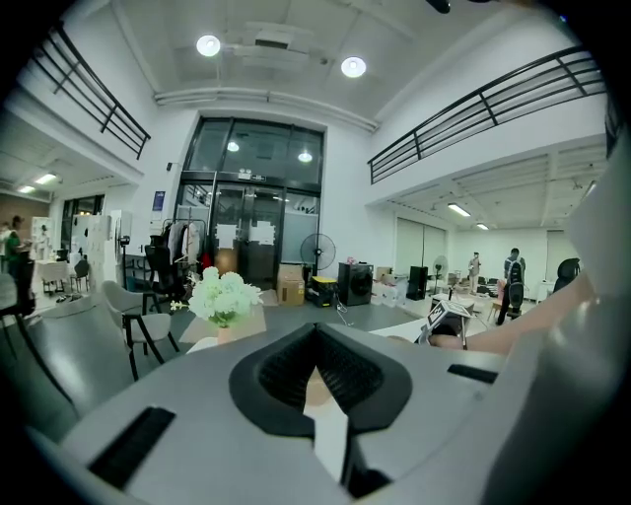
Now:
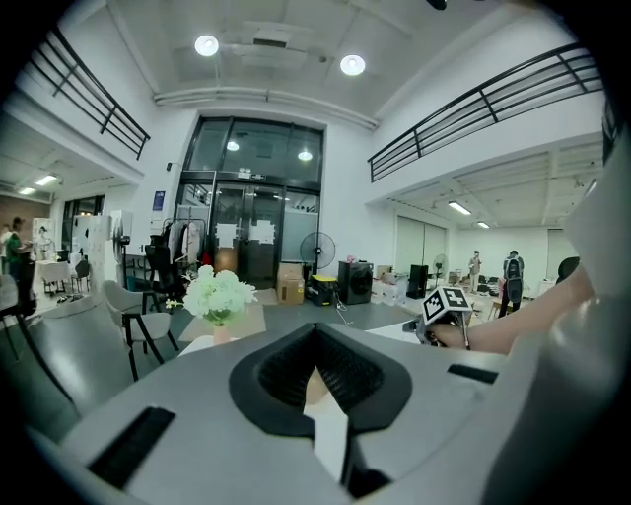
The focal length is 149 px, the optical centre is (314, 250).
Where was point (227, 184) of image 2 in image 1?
[227, 185]
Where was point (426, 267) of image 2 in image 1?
[426, 269]
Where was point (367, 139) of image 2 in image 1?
[367, 141]
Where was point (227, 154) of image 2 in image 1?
[227, 155]
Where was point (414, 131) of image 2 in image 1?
[414, 133]
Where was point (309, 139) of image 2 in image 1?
[309, 141]
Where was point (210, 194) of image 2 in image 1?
[210, 195]
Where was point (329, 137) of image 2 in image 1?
[330, 139]
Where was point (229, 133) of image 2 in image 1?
[229, 134]
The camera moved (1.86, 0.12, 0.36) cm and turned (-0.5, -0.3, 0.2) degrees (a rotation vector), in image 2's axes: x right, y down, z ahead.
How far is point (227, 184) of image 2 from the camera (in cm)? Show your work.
Same point in image 1: (227, 185)
Lens distortion: too large to triangulate
Estimated depth ~ 330.3 cm
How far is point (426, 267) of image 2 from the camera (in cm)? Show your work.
Same point in image 1: (426, 269)
Lens distortion: too large to triangulate
Estimated depth ~ 453.2 cm
